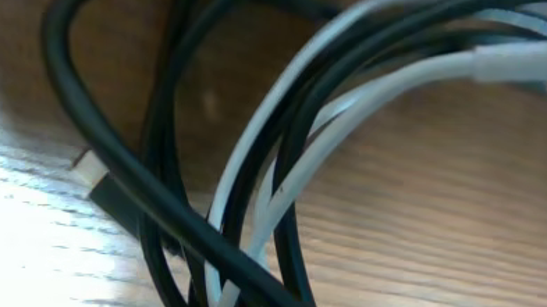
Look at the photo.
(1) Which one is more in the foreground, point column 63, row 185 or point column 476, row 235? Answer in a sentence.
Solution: The closer one is point column 63, row 185.
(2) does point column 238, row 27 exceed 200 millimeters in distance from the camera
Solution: no
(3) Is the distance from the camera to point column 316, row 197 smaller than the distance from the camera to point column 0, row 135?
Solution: no
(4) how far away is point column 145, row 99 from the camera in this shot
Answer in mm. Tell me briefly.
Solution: Around 109 millimeters.
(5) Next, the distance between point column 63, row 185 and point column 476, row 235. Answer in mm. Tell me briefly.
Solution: approx 145 millimeters
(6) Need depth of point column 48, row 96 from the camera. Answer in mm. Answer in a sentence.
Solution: Its depth is about 100 millimeters.
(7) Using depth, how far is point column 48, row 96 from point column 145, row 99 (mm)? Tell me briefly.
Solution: 22 millimeters or so.
